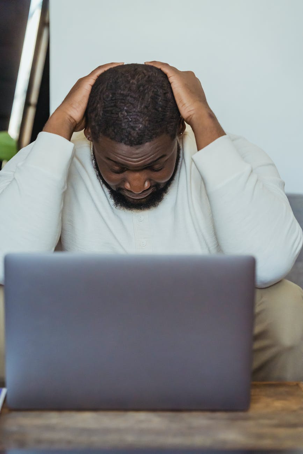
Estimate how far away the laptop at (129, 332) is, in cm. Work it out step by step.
Edges: (6, 330), (252, 334)
Actual span ~ 31.3 cm
Apparent span = sqrt((252 - 6)**2 + (334 - 330)**2) = 246 px
Focal length ~ 1090 px
Depth = focal length * actual span / apparent span = 1090 * 31.3 / 246 = 138.7 cm
